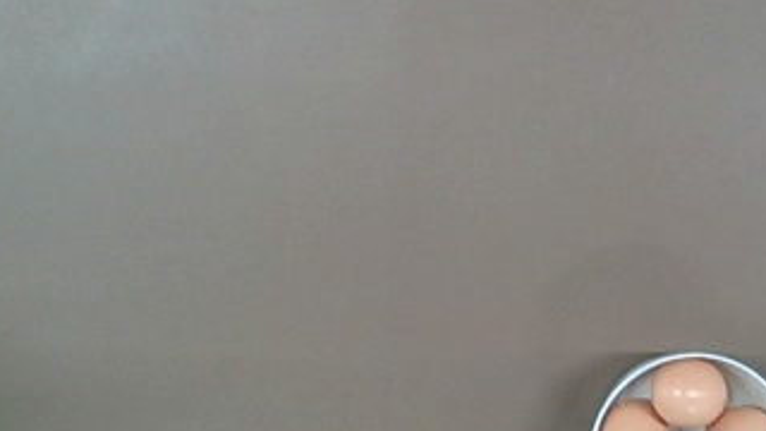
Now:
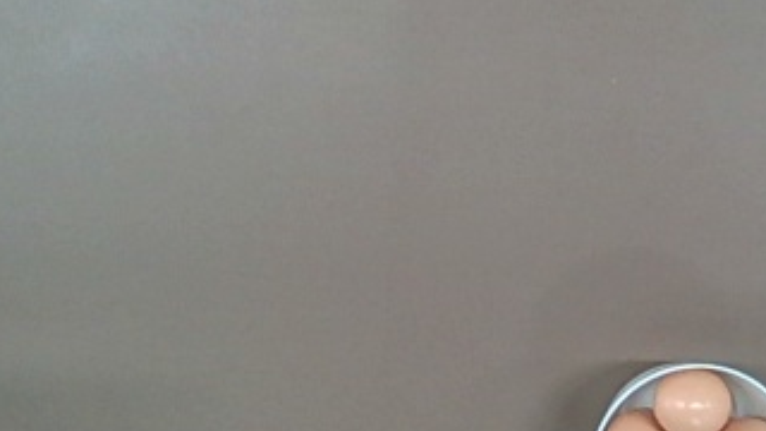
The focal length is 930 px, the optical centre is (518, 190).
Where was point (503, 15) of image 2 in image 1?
[503, 15]
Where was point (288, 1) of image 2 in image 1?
[294, 2]
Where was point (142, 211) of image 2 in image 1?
[150, 207]
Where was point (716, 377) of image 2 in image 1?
[712, 366]
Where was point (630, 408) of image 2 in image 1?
[629, 398]
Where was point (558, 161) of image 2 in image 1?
[557, 157]
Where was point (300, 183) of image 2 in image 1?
[305, 179]
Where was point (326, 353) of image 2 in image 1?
[331, 346]
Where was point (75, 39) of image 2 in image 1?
[86, 39]
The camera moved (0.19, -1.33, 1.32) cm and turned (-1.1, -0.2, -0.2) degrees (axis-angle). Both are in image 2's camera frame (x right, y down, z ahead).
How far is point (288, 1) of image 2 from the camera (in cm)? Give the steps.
Same point in image 1: (294, 2)
Lens distortion: small
Without the rotation = (294, 2) rotated by (1.1, 0.2, 0.2) degrees = (297, -17)
Disparity in y = -17 - 1 = -18 px
Pixels from centre = -17 - 190 = -207 px
Depth = (focal length · move down - pixels from centre · move ahead) / disparity = (930 · (-1.33) - (-207) · 1.32) / (-18) = (-1236.9 - (-273.24)) / (-18) = -963.66 / (-18) = 53.5 cm
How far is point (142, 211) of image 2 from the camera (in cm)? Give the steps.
Same point in image 1: (150, 207)
Lens distortion: small
Without the rotation = (150, 207) rotated by (1.1, 0.2, 0.2) degrees = (154, 188)
Disparity in y = 188 - 211 = -23 px
Pixels from centre = 188 - 190 = -2 px
Depth = (focal length · move down - pixels from centre · move ahead) / disparity = (930 · (-1.33) - (-2) · 1.32) / (-23) = (-1236.9 - (-2.64)) / (-23) = -1234.26 / (-23) = 53.7 cm
